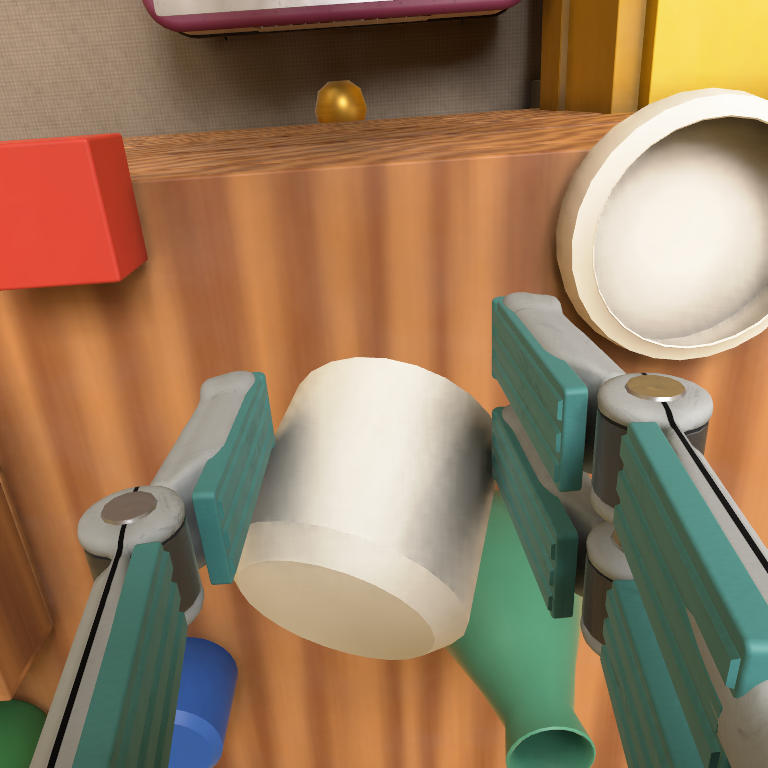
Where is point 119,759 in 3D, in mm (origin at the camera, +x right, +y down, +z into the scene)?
(-25, 36, 61)

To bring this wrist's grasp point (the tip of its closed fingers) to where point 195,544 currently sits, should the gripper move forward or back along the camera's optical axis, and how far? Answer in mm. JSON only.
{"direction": "back", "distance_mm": 22}

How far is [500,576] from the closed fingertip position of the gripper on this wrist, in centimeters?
25.5

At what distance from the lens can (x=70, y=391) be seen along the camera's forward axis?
1.349 feet

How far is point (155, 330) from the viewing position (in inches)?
15.63

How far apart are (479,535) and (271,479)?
0.152 ft

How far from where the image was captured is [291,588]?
0.13 m

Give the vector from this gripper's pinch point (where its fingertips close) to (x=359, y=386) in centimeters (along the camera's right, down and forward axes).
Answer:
(-0.6, -1.0, 1.5)

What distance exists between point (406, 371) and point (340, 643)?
6.5 centimetres

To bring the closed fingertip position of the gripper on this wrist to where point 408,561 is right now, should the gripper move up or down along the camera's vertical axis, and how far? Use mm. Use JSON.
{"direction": "down", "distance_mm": 23}

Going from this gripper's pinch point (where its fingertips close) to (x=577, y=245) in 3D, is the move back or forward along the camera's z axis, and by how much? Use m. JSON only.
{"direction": "forward", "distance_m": 0.223}

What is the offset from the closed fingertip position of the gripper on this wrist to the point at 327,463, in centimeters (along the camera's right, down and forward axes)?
(-1.1, 0.6, 0.2)

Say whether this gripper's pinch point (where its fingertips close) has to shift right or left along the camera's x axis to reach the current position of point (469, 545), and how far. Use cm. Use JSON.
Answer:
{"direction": "right", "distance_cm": 1.8}

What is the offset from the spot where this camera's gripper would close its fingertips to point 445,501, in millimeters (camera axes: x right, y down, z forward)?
(13, 13, 3)

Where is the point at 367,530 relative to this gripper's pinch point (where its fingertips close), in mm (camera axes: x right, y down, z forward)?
(-3, 17, -9)

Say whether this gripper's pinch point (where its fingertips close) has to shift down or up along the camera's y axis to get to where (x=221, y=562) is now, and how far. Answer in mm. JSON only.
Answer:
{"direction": "down", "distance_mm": 18}

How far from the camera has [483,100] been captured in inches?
45.41

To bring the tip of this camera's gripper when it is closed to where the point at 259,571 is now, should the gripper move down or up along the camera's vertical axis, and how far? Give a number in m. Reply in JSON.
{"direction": "down", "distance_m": 0.028}

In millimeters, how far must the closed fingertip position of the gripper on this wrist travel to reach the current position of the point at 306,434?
20

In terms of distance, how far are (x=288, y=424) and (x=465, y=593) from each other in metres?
0.05
